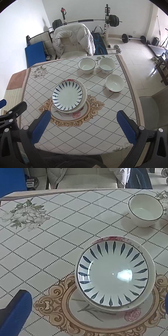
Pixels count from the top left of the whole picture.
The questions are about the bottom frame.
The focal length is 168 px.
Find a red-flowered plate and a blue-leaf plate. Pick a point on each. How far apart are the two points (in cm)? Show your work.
Red-flowered plate: pixel (115, 238), depth ≈ 46.1 cm
Blue-leaf plate: pixel (114, 272), depth ≈ 43.0 cm
Gap across the image ≈ 9.0 cm
Depth gap = 46.1 − 43.0 = 3.1 cm
Total distance = √(gap across the image² + depth gap²) = √(9.0² + 3.1²) = 9.5 cm
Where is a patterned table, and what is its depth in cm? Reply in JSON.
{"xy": [41, 248], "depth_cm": 48.7}
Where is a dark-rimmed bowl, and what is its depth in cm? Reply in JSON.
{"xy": [146, 209], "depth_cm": 54.8}
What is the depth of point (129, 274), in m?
0.424
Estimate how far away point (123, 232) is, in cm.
51.6
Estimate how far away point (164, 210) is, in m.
0.567
